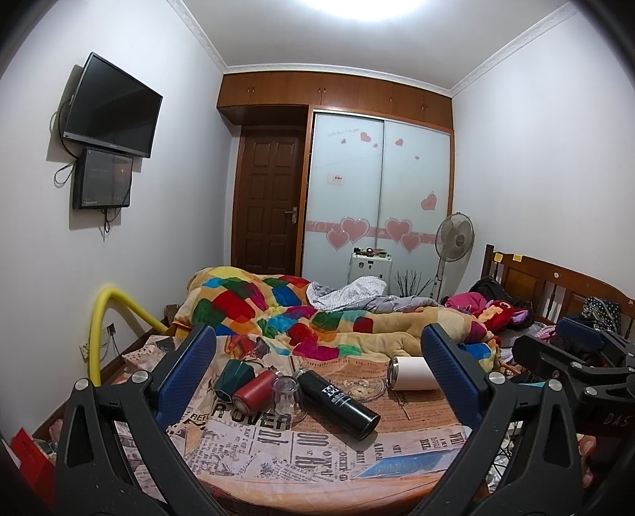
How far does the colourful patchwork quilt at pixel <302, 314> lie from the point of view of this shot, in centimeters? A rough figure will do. 106 cm
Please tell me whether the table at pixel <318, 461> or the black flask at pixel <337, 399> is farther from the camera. the black flask
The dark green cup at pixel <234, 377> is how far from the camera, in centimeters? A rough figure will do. 45 cm
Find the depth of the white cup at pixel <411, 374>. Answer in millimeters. 477 mm
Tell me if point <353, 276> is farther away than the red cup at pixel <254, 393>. yes
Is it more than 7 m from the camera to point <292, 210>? no
